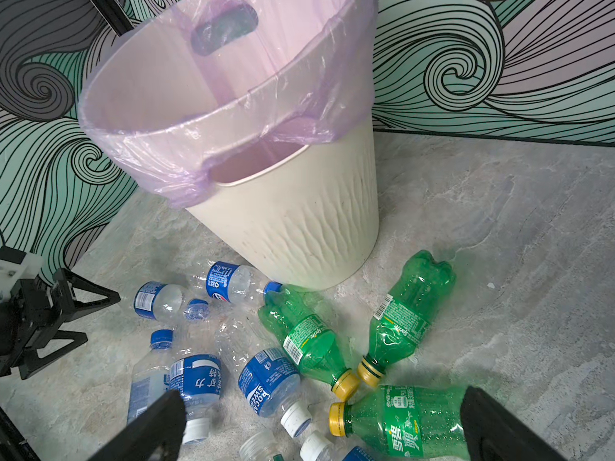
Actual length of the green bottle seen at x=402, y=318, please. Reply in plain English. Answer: About 0.153 metres.
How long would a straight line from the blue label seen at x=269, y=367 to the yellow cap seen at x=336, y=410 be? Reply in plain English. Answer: Best guess: 0.087 metres.
